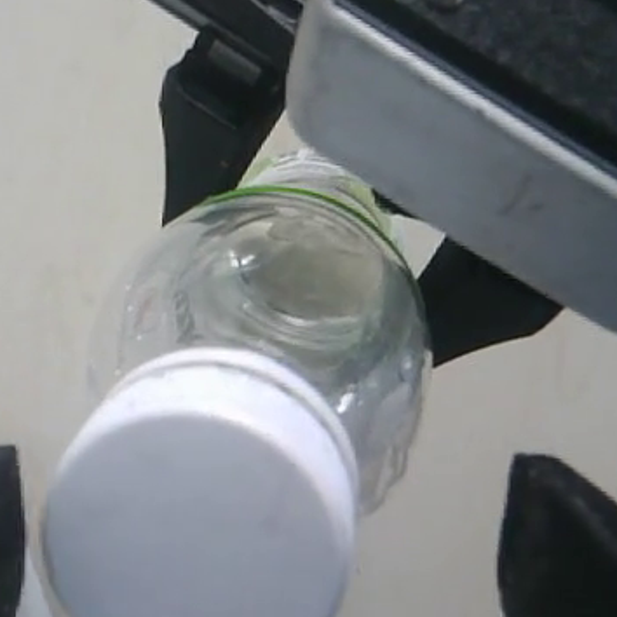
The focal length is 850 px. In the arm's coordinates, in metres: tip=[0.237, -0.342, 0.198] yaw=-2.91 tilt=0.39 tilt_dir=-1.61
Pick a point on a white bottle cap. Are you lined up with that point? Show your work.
White bottle cap: at (201, 537)
Where the gripper would land: (275, 514)
Offset right in the image ≈ -0.011 m
Offset up in the image ≈ 0.002 m
Image right, in the arm's axes = (cos(yaw), sin(yaw)) = (cos(-2.91), sin(-2.91)) = (-0.973, -0.230)
Image up, in the arm's axes = (-sin(yaw), cos(yaw)) = (0.230, -0.973)
Move = offset right × image right + offset up × image up = -0.011 × (-0.973, -0.230) + 0.002 × (0.230, -0.973) = (0.011, 0.001) m
New position = tip + move = (0.237, -0.342) + (0.011, 0.001) = (0.248, -0.341) m
Distance to move = √(0.011² + 0.001²) = 0.011 m
Lined up (within 0.02 m)? 0.011 < 0.02, so yes
